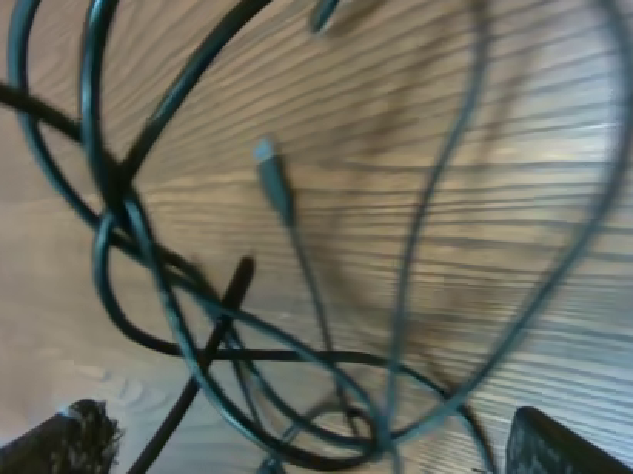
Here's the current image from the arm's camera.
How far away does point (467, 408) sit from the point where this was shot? 22.0 centimetres
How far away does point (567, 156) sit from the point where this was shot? 17.8 centimetres
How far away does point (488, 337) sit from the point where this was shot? 20.8 centimetres
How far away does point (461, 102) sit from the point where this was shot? 20.0 centimetres
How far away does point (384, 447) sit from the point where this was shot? 25.5 centimetres
